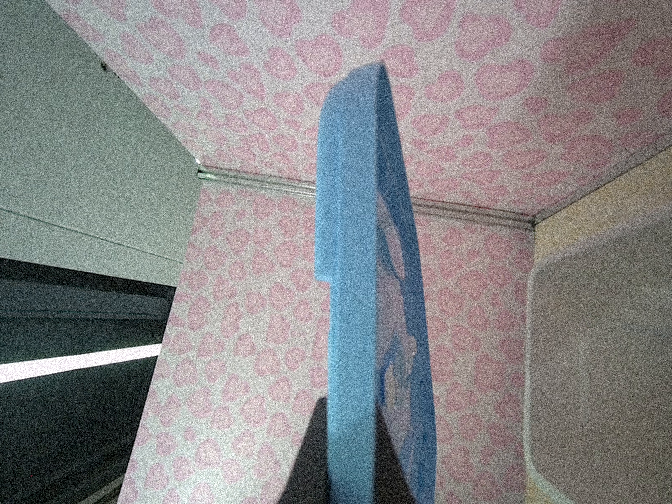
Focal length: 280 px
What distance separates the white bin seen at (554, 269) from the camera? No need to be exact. 337 millimeters
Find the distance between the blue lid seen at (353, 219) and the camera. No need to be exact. 71 millimeters
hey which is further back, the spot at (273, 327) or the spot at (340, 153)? the spot at (273, 327)
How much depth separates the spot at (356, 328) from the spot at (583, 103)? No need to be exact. 322 millimeters
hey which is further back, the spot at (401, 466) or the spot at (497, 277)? the spot at (497, 277)
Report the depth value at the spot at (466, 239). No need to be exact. 770 millimeters
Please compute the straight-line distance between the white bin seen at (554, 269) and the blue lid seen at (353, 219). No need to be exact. 376 millimeters
